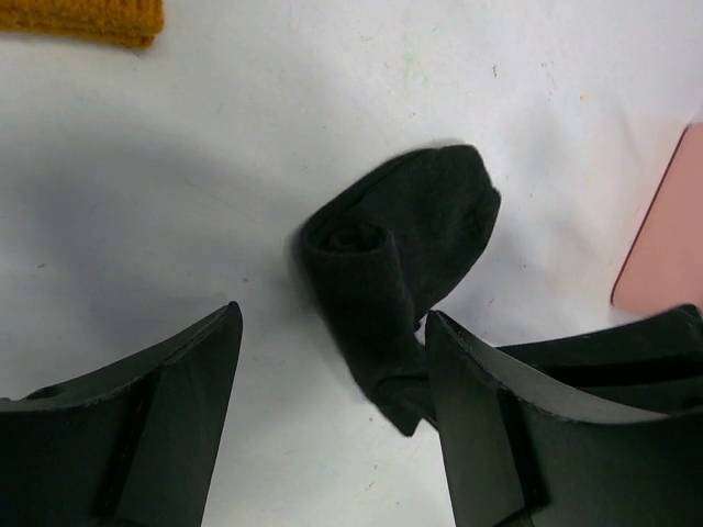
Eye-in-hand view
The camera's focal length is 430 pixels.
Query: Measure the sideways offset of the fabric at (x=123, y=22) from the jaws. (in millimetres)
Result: 50 mm to the left
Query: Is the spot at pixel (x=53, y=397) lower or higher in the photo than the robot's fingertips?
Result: lower
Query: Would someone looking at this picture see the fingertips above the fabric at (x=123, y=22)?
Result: no
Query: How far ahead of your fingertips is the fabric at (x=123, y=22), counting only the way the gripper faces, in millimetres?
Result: 31 mm
